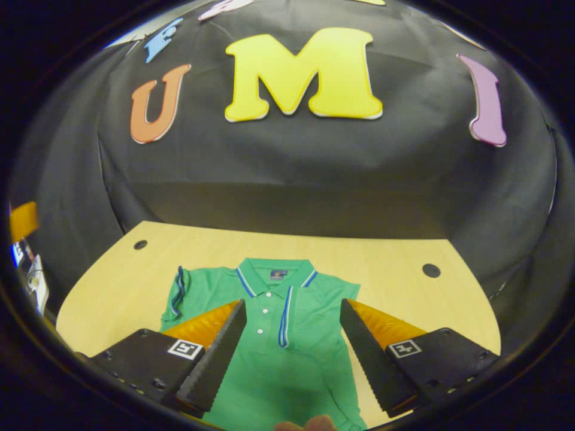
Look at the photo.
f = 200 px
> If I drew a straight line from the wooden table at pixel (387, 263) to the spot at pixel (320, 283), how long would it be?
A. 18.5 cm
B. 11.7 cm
A
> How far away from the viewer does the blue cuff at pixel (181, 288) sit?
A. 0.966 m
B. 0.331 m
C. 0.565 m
B
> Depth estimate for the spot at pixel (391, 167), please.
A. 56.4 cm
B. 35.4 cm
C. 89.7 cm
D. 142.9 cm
B
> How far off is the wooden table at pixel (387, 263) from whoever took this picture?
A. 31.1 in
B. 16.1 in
B
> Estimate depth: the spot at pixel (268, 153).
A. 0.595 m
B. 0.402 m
B
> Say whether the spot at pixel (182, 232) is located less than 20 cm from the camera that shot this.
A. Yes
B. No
B
